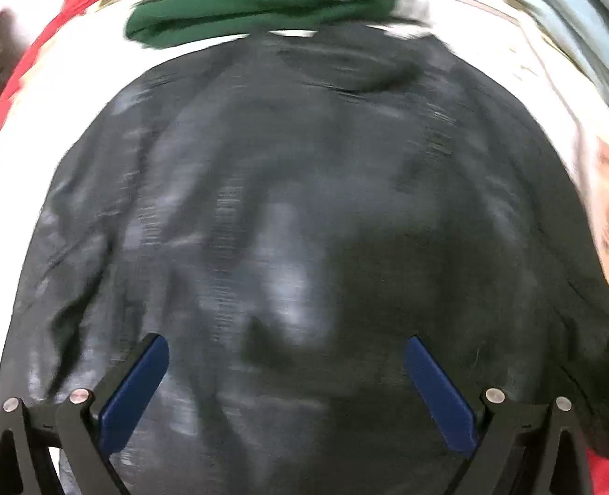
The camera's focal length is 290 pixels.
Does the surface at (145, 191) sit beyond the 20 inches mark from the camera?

no

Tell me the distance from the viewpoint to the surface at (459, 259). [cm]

21.1 centimeters

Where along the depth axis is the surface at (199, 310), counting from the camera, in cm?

20.7 centimeters

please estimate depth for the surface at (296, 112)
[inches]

9.1 inches

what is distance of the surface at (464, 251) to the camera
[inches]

8.4 inches

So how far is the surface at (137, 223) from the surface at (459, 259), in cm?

27.2 centimeters

